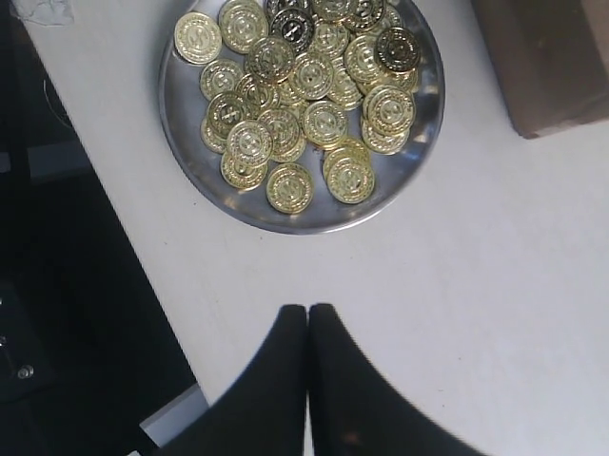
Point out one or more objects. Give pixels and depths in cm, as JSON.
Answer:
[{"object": "plate", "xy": [186, 143], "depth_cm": 33.7}, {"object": "table", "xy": [494, 247], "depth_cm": 34.7}]

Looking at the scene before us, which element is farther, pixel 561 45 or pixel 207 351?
pixel 207 351

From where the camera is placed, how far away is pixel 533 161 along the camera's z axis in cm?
34.8

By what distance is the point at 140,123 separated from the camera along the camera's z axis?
33.9 centimetres

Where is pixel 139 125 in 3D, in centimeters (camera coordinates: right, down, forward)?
(-11.8, -6.0, 33.9)

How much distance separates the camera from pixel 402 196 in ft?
1.131

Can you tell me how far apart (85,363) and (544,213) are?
1.306 ft

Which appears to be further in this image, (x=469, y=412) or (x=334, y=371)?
(x=469, y=412)

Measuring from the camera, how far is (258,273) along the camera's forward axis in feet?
1.119

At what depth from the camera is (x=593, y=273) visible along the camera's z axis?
0.350 meters

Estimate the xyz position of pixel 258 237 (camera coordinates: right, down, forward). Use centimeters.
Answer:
(-3.2, 2.0, 34.1)

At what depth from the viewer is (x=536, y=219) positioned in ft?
1.143

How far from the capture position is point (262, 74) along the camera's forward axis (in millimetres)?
338

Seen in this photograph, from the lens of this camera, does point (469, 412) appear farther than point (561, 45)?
Yes

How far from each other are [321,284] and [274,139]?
11.1 cm

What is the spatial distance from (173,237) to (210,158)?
63 millimetres

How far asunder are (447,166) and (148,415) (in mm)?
420

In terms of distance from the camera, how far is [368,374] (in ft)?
0.276
